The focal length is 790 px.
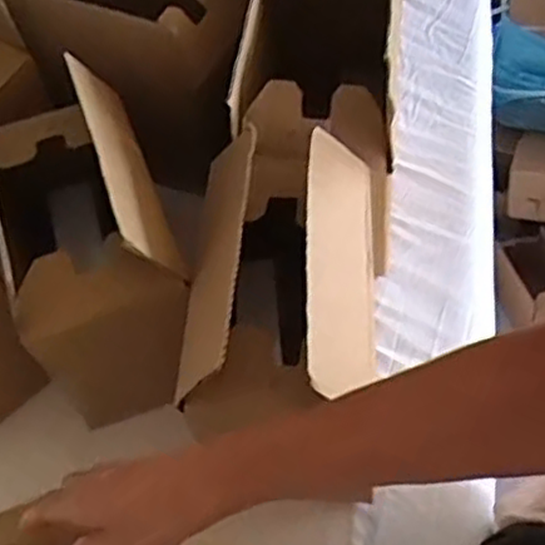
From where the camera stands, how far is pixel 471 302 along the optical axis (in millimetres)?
777

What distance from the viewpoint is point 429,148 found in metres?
0.896

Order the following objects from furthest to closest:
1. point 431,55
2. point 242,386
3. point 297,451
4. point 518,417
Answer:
point 431,55 → point 242,386 → point 297,451 → point 518,417

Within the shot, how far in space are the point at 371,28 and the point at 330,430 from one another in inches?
20.95

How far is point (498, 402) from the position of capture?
0.356 metres

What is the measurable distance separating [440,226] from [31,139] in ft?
1.354

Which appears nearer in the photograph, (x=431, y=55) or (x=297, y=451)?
(x=297, y=451)

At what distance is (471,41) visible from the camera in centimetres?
100.4

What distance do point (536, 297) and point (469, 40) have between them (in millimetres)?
550

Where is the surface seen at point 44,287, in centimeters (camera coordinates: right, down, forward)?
(-16.4, 1.1, 58.5)

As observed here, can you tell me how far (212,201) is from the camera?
2.169 feet

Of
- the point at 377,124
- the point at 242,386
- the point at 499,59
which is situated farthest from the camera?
the point at 499,59

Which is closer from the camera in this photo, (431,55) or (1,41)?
(1,41)

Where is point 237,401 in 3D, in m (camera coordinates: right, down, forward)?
(-0.024, 0.088, 0.542)

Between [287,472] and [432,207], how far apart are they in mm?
507

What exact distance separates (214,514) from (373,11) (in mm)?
548

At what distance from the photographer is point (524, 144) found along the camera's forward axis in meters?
1.451

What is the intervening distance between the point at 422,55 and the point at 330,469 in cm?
72.1

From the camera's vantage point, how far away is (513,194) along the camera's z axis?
1.435 m

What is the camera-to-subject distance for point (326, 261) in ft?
1.782

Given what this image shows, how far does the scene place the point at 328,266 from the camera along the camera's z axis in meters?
0.544

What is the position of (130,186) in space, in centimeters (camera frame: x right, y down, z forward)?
(-10.7, -6.6, 61.0)

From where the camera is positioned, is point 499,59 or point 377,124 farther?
point 499,59
